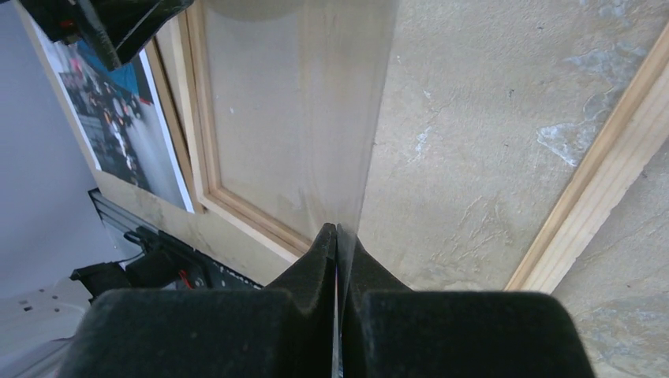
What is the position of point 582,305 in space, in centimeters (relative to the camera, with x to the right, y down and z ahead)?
(14.7, 6.7, 20.5)

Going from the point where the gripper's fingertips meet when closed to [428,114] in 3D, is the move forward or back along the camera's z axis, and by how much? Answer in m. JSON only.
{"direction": "forward", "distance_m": 0.060}

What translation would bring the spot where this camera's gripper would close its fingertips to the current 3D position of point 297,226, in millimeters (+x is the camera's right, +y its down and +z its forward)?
(-42, 16, 190)

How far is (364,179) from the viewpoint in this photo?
0.267 meters

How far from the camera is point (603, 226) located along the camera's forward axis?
18.0cm

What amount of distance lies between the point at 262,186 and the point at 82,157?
548mm

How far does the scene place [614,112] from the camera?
156mm

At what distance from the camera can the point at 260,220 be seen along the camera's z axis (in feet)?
1.183

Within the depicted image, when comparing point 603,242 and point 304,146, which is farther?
point 304,146

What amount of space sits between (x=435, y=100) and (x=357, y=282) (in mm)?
153

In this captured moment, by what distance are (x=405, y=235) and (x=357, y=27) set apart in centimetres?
14.9

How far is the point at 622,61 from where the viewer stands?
0.484ft

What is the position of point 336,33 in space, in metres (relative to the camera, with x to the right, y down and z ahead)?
(-0.003, -0.106, 0.223)

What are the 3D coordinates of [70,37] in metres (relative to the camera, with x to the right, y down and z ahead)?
(-0.179, -0.104, 0.224)

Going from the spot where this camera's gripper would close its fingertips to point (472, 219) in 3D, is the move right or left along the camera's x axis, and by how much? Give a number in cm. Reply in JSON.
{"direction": "right", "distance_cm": 8.8}

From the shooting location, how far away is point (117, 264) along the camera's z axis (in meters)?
0.509

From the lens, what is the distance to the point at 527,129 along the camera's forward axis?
0.595ft

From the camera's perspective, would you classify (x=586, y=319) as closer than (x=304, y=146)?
Yes

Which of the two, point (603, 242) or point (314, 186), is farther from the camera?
point (314, 186)

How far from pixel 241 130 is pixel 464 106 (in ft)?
0.691

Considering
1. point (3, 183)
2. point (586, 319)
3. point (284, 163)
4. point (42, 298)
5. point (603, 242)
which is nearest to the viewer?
point (603, 242)

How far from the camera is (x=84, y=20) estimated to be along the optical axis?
0.202m

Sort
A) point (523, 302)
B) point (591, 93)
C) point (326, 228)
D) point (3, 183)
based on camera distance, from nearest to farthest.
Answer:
point (523, 302)
point (326, 228)
point (591, 93)
point (3, 183)

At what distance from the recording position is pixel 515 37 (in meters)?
0.166

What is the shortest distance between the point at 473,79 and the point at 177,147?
342mm

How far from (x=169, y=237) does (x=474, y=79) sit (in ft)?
1.707

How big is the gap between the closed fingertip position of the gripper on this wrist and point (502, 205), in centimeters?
11.6
